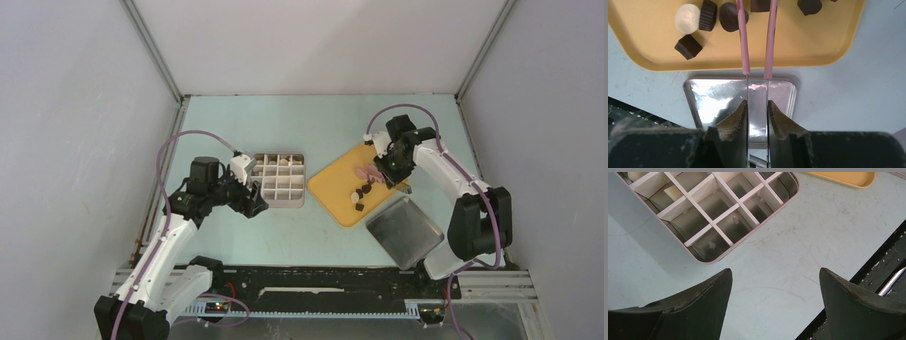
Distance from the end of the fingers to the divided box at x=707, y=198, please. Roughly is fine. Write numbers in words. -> Nineteen centimetres.
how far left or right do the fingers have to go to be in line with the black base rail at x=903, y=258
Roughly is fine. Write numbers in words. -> Right: twenty-seven centimetres.
